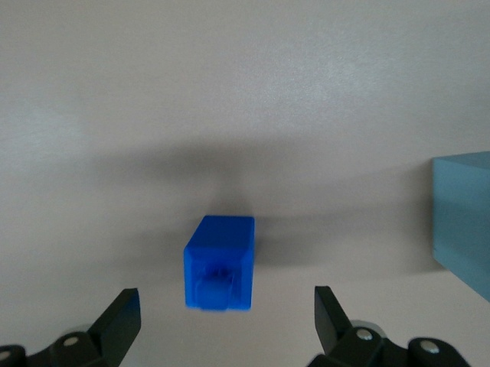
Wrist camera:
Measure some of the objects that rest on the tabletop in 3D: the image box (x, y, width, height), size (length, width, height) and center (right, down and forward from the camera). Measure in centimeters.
1. blue plastic block: [184, 216, 71, 94], [4.6, 4.5, 8.0], [-1.6, 5.6, 22.1] cm

